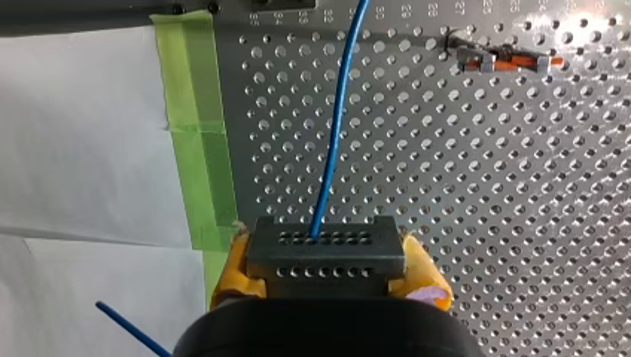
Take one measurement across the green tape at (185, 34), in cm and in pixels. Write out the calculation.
True size ≈ 4.9 cm
Opposite edges: (174, 147), (226, 139)
Apparent size = √((226 − 174)² + (147 − 139)²) = 53 px
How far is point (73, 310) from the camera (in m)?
0.502
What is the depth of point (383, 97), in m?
0.372
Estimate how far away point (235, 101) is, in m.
0.385
